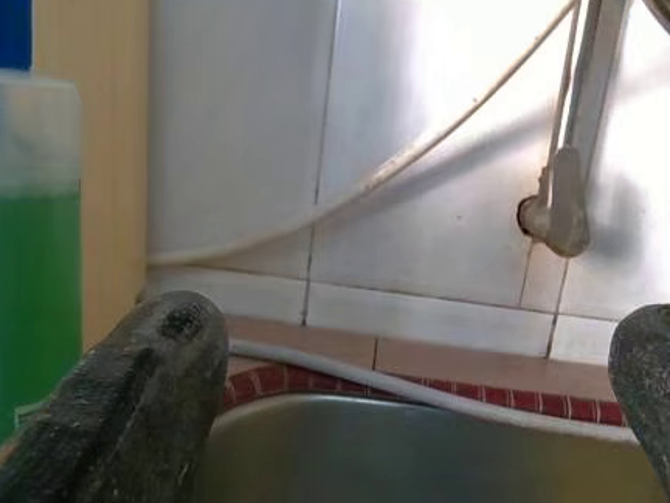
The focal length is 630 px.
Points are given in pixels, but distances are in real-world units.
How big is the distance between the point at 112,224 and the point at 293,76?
16.0 centimetres

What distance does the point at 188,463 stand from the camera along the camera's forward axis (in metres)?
0.08

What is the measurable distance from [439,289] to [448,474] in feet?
0.44

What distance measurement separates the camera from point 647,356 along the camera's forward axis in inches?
3.52

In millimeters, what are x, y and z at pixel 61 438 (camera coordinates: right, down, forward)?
(-27, 19, 63)

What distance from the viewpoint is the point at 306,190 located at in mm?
455

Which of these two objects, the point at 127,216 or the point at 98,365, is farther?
the point at 127,216

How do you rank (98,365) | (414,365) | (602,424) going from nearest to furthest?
(98,365), (602,424), (414,365)

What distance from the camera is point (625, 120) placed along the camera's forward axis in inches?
16.74

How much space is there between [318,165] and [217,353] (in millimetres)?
364

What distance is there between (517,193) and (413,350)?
13.7 centimetres

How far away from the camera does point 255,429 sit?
377 millimetres

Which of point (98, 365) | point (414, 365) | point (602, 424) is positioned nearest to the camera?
point (98, 365)

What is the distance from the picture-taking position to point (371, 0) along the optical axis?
16.67 inches

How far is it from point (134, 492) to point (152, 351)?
18 mm

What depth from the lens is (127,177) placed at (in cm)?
39.0

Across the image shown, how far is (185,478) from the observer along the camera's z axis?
8.2 centimetres

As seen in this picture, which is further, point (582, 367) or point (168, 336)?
point (582, 367)

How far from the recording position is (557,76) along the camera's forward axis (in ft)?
1.37

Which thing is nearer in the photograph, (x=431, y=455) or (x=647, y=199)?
(x=431, y=455)

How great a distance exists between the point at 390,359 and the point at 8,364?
269mm

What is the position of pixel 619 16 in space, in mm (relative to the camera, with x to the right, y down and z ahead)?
(189, -156, 409)

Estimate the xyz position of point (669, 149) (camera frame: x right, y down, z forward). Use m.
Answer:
(0.235, -0.072, 0.427)
